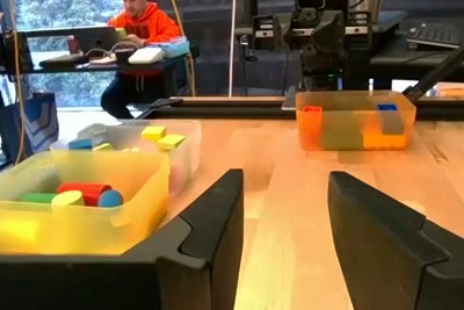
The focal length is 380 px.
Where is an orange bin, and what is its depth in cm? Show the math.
Pixel: (347, 120)
Endpoints: (297, 120), (414, 120)
Size in the image = 414 - 297 = 117 px
True size ~ 17.9 cm
Distance = focal length * true size / size in the image = 380 * 17.9 / 117 = 58.1 cm
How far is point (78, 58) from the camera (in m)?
2.298
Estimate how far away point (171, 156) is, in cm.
46.8
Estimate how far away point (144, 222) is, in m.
0.397
